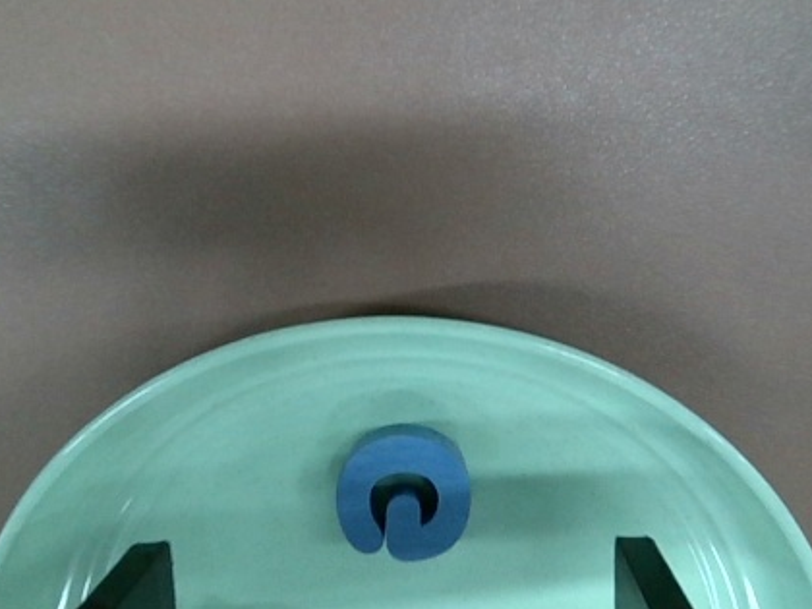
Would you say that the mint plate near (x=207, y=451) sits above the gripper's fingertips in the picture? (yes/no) Yes
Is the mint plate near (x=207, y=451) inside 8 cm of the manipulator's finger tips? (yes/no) Yes
